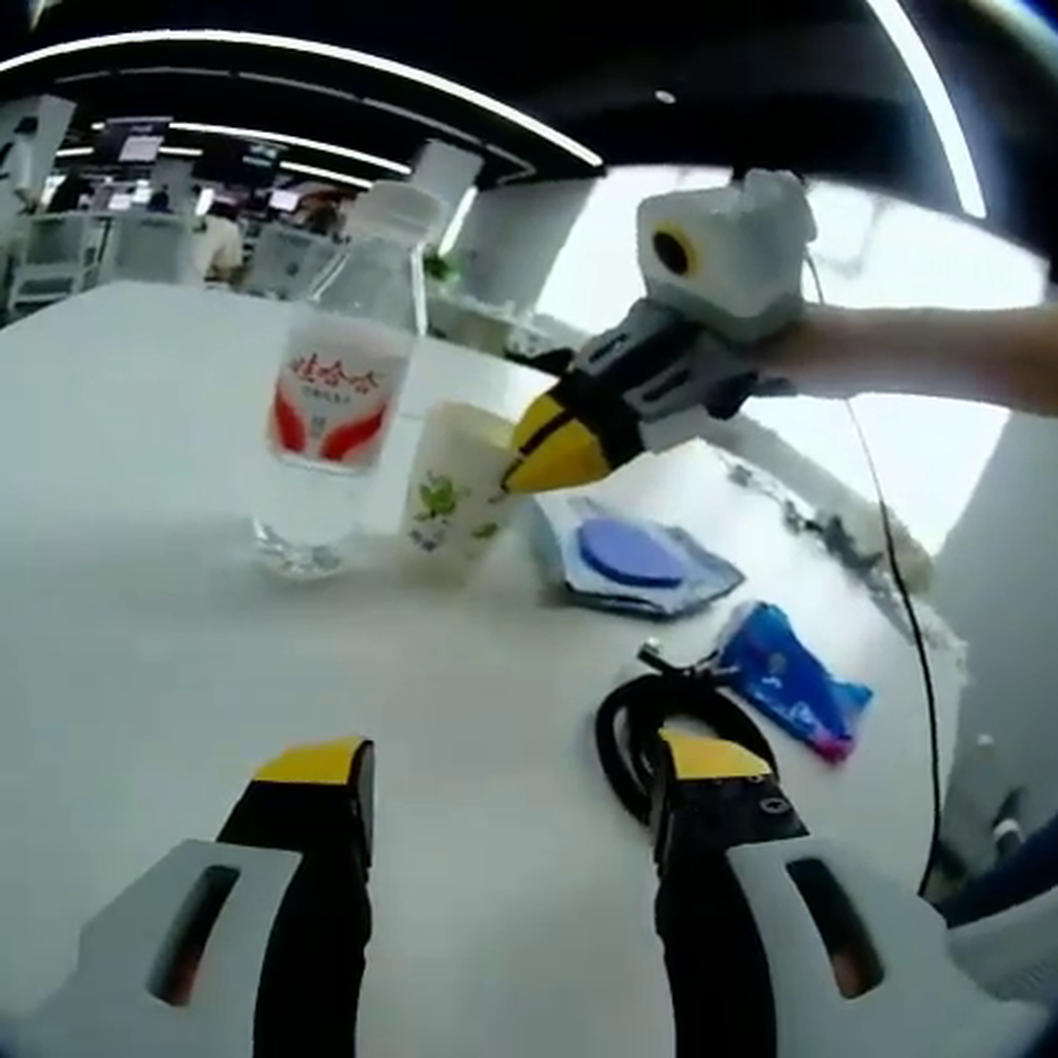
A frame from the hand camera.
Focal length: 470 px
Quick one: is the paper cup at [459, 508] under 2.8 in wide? yes
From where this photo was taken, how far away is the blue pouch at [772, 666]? 11.5 in
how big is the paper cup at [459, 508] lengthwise 3.7 in
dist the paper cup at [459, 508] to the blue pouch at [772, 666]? 9.9 in
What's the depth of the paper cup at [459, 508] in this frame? 9.0 in
